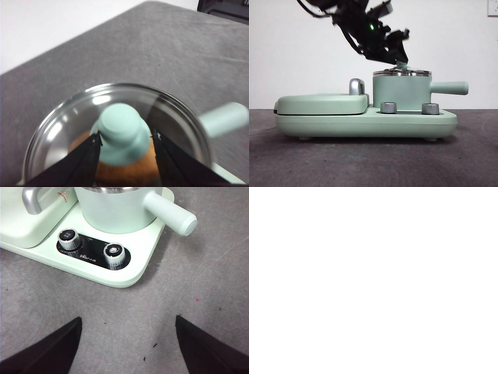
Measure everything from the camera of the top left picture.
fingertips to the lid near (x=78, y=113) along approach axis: 7.3cm
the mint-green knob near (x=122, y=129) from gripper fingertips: 0.7cm
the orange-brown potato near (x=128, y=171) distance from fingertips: 3.4cm
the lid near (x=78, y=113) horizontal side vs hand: Left
